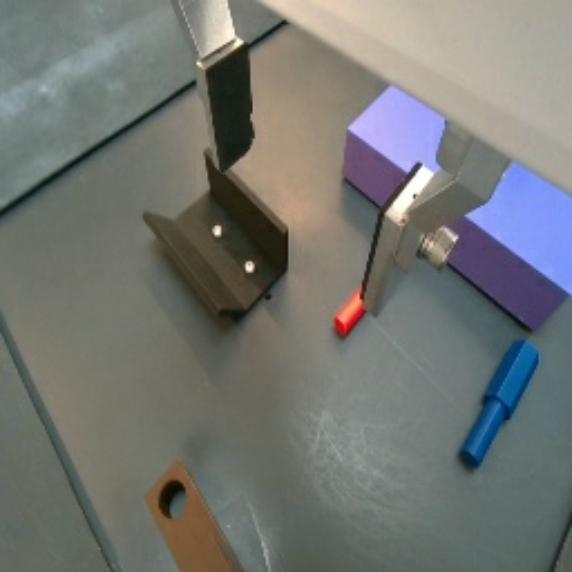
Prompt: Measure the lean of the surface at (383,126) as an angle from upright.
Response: 89°

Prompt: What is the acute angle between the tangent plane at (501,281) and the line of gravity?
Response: 0°

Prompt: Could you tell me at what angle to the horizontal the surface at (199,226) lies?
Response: 1°

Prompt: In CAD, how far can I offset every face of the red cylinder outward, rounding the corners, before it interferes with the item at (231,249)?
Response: 6.1 cm

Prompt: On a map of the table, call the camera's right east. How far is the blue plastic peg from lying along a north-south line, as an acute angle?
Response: 44°

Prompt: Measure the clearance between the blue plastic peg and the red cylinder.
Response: 11.0 cm

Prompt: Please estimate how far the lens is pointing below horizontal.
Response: 57°

